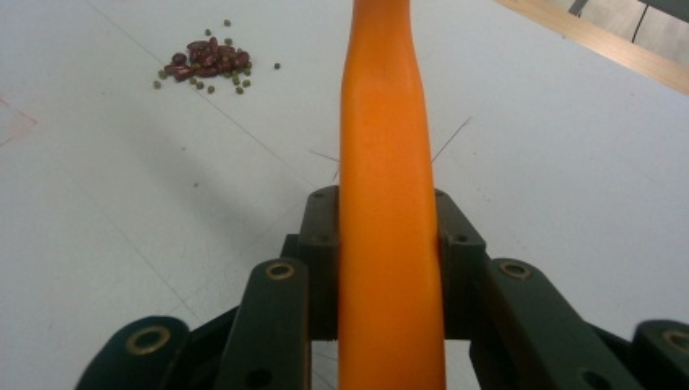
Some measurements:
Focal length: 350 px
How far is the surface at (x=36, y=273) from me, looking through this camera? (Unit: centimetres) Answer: It's roughly 16.7 cm from the lens.
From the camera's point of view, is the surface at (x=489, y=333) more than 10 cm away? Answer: no
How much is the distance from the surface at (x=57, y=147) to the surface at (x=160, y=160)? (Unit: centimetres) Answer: It comes to 5.9 cm.
